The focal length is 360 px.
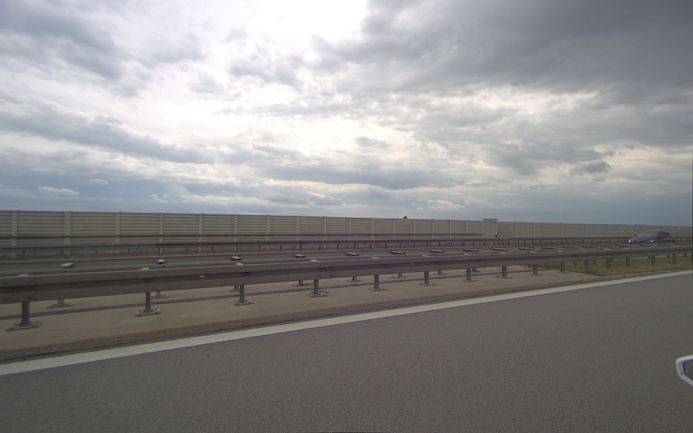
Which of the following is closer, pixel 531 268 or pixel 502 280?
pixel 502 280

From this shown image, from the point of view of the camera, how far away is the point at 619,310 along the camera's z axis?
6079 millimetres

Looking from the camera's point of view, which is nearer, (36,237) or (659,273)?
(659,273)

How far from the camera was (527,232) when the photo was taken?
37.4 meters

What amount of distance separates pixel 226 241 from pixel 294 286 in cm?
1464

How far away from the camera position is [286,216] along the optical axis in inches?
913

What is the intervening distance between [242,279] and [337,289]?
187cm

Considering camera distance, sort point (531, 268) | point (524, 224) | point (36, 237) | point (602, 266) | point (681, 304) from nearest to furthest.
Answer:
1. point (681, 304)
2. point (531, 268)
3. point (602, 266)
4. point (36, 237)
5. point (524, 224)

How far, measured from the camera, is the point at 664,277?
9590 millimetres

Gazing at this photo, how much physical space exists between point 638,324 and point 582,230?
1753 inches

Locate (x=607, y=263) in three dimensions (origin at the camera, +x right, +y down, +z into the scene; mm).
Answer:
(8520, 1428, 11737)

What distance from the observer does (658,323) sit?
532 centimetres

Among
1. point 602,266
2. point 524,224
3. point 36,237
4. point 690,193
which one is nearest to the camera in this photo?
point 602,266

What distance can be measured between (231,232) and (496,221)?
25886mm

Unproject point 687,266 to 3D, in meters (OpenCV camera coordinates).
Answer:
(11.58, 1.56, 12.18)

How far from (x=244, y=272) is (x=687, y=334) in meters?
6.27

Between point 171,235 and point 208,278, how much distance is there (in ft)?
54.2

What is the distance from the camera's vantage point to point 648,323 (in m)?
5.26

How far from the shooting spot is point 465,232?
104 feet

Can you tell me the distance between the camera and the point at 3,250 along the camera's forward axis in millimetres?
16280

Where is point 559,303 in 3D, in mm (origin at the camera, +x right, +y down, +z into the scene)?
(3789, 1461, 6393)

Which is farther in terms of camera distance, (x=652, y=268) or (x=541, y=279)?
(x=652, y=268)

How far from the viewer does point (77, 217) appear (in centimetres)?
1767
